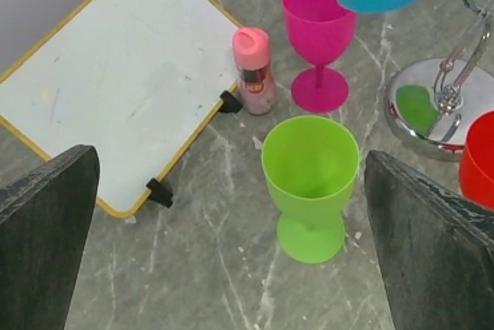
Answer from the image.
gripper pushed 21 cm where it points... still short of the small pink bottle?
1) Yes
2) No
1
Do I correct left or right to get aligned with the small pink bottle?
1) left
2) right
2
